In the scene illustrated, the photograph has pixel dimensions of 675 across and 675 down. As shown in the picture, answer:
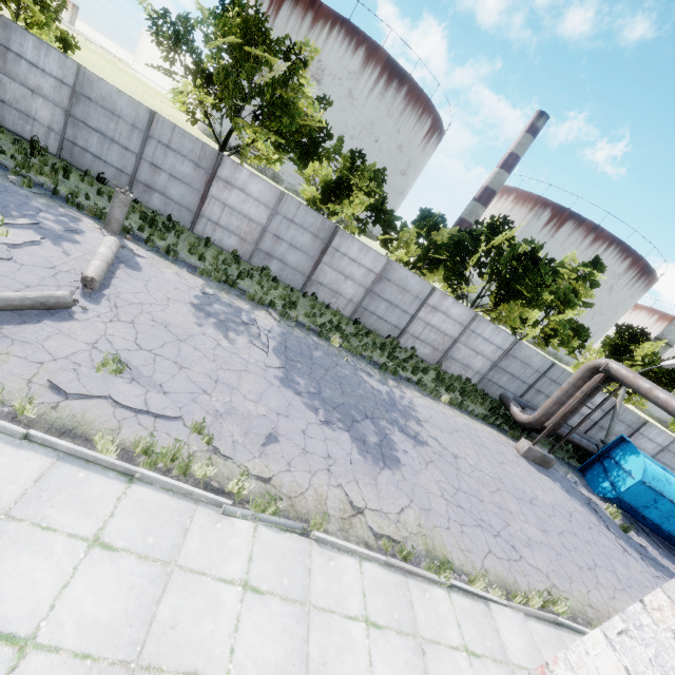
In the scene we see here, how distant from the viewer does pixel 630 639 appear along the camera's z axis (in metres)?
1.15

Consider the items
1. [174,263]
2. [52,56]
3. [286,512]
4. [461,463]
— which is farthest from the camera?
[52,56]

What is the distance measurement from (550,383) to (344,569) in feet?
62.4

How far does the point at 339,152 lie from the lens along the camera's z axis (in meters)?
20.9

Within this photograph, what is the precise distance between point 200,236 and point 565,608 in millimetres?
17734

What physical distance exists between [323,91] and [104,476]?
7802 cm

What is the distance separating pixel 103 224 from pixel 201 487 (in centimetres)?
1040

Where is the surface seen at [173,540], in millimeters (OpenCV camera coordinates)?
(-2242, 2775, 4613)

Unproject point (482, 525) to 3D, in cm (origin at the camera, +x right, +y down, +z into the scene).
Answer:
(380, 494, 885)

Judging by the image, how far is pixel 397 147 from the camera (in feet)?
243

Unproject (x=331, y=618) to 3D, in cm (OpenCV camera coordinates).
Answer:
(-8, 407, 489)

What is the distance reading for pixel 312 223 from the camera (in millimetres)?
15766

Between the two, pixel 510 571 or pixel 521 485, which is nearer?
pixel 510 571

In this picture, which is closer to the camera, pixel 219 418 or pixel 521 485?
pixel 219 418

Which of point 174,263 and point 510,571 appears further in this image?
point 174,263

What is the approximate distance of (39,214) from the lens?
9.66 m

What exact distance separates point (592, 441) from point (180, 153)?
85.1 feet

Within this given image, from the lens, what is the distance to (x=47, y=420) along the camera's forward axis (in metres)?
5.04

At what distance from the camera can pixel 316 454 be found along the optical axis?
7664mm

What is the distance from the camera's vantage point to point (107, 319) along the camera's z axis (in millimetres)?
7598

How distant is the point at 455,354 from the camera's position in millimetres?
19016

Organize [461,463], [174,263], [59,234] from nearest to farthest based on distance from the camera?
[59,234] → [461,463] → [174,263]

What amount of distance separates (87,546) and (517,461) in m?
14.7
